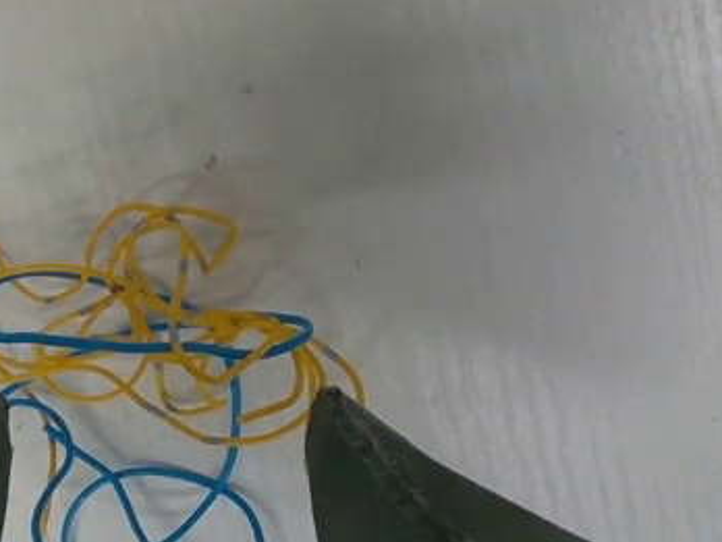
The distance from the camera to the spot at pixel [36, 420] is 20.8 cm.
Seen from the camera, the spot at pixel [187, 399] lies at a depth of 19.9 cm.
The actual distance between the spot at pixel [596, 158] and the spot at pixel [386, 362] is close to 5.5 cm.
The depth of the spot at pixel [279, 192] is 18.0 cm.
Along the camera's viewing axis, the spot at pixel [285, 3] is 16.9 cm out.
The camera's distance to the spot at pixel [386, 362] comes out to 18.8 cm.
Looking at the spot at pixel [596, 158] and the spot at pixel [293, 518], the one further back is the spot at pixel [293, 518].
